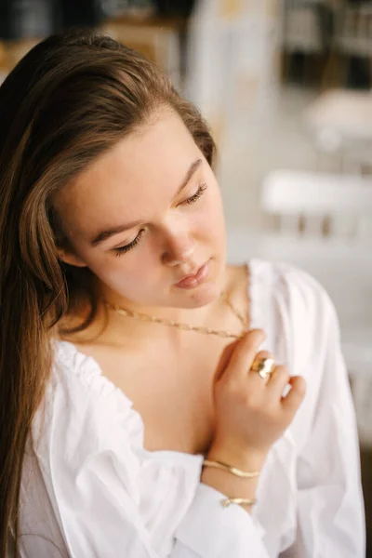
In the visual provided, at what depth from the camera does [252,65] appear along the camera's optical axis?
501 cm

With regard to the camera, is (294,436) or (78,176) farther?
(294,436)

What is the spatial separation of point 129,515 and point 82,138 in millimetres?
475

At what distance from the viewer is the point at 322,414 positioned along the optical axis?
0.95 metres

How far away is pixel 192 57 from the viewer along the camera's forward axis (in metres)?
4.34

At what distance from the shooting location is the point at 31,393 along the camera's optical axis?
811 millimetres

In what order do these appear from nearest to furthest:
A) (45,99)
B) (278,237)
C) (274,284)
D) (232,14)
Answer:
(45,99), (274,284), (278,237), (232,14)

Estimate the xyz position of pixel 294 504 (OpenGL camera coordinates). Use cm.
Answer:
(16, -32, -91)

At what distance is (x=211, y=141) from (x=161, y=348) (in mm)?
319

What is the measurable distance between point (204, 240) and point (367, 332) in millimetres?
969

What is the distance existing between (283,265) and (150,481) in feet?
1.33

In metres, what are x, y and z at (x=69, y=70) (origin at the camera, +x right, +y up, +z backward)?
(-0.13, 0.23, -0.69)

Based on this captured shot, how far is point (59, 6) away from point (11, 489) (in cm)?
361

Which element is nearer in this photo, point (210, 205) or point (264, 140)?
point (210, 205)

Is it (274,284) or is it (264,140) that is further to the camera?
(264,140)

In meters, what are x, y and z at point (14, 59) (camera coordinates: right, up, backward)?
(-0.86, 1.10, -3.17)

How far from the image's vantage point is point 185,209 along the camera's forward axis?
2.50ft

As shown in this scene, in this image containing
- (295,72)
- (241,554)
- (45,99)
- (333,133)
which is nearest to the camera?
(45,99)

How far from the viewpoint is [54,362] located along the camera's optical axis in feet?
2.80

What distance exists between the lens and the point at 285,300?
3.18ft

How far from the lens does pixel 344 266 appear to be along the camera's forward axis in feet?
5.62

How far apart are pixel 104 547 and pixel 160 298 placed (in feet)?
1.07

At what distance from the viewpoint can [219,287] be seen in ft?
2.70
